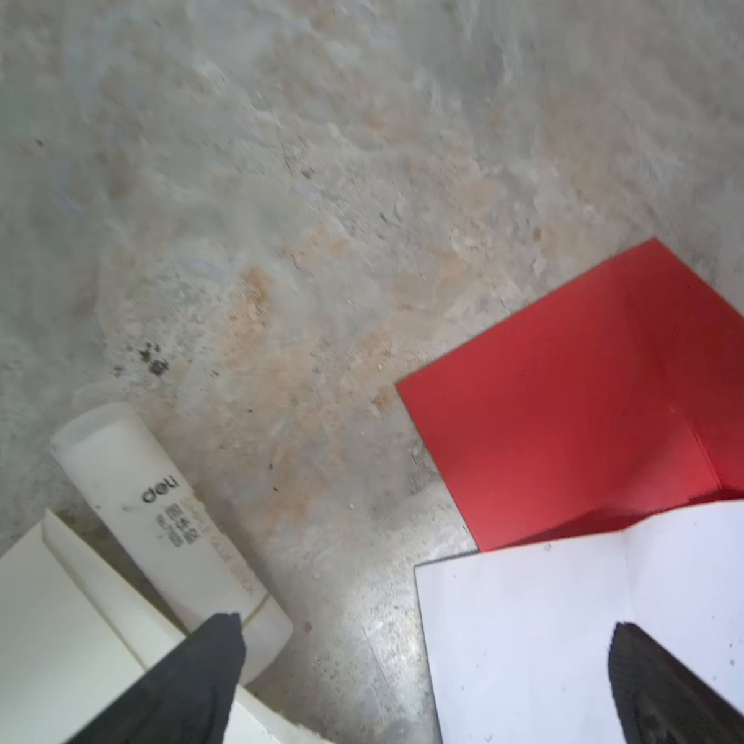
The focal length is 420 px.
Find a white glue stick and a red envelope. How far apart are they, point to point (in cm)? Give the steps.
White glue stick: at (130, 482), depth: about 13.4 cm
Red envelope: at (609, 411), depth: about 18.1 cm
Gap across the image: about 17.6 cm
Depth gap = 18.1 - 13.4 = 4.7 cm
Distance = sqrt(gap across the image^2 + depth gap^2) = sqrt(17.6^2 + 4.7^2) = 18.2 cm
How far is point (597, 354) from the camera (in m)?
0.179
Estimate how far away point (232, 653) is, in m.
0.087
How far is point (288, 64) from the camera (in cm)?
16.3
